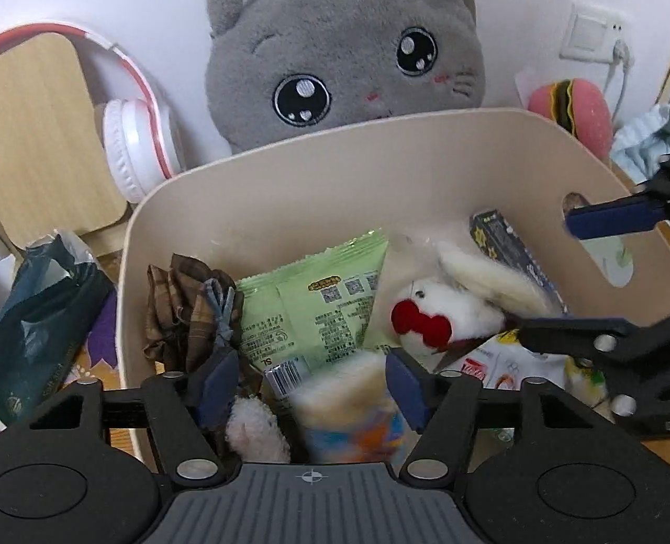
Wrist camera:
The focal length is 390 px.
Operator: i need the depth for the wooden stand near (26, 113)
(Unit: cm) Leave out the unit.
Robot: 21.5
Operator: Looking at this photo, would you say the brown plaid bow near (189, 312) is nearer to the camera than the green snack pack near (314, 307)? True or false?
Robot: true
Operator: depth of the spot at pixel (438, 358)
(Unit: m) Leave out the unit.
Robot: 0.228
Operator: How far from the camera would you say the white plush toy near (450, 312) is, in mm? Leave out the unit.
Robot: 232
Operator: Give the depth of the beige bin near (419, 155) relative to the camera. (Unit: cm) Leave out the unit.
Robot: 25.3
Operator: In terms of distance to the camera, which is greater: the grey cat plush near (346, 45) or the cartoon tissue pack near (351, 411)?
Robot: grey cat plush
